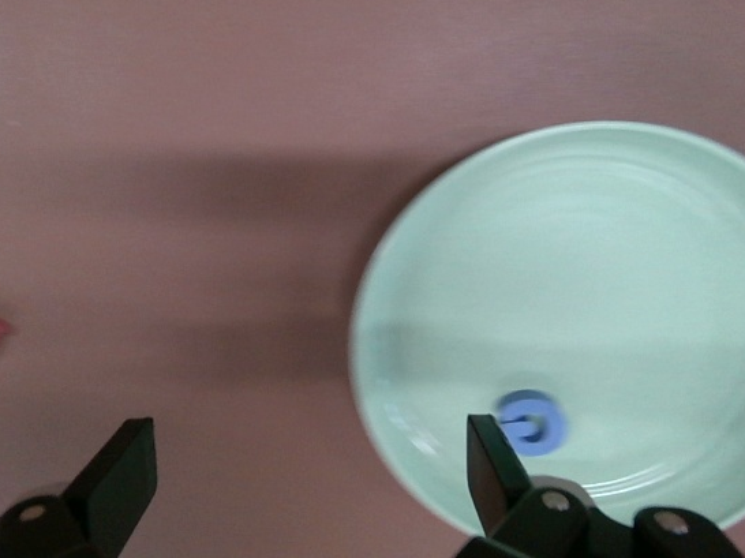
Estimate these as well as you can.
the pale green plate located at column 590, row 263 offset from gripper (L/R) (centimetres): right 12.1
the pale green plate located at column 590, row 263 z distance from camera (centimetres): 23.5
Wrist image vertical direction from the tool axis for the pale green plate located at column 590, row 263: up
